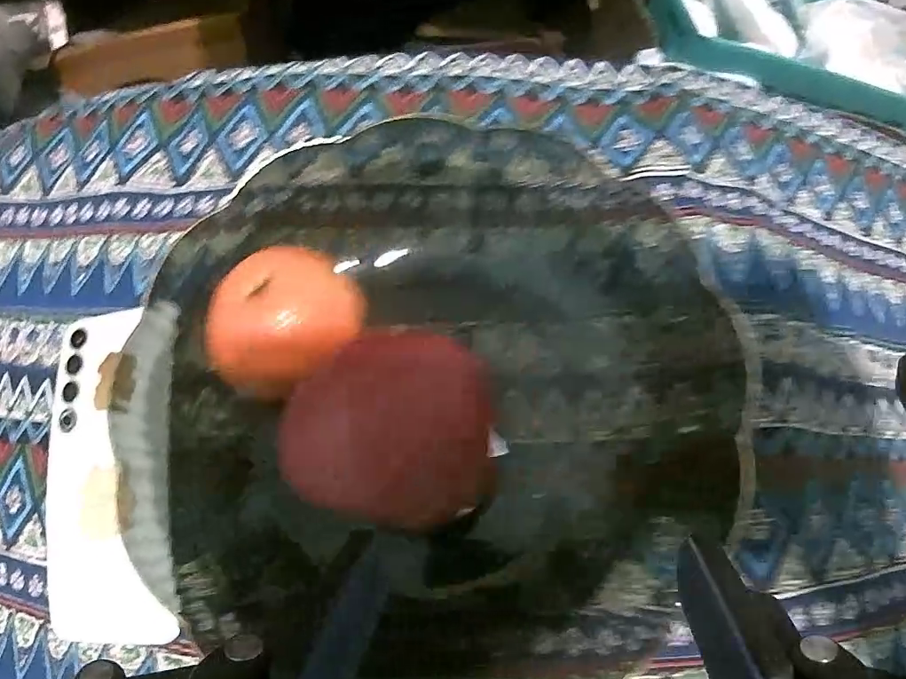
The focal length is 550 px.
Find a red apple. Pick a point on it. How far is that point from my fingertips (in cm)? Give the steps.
Where the fingertips would meet: at (527, 539), depth ≈ 13.1 cm
Red apple: at (382, 437), depth ≈ 15.8 cm
Forward = object depth - fingertip depth = 15.8 - 13.1 = 2.7 cm
Right of the fingertips ≈ -4.3 cm
Down from the fingertips ≈ -2.3 cm
Total distance = √(forward² + right² + down²) = √(2.7² + (-4.3)² + (-2.3)²) = 5.6 cm
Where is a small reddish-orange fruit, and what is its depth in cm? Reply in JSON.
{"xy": [283, 313], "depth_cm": 17.5}
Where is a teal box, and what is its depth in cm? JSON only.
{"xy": [825, 92], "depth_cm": 40.1}
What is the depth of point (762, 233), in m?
0.256
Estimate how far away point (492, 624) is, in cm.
18.9
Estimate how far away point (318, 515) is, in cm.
20.4
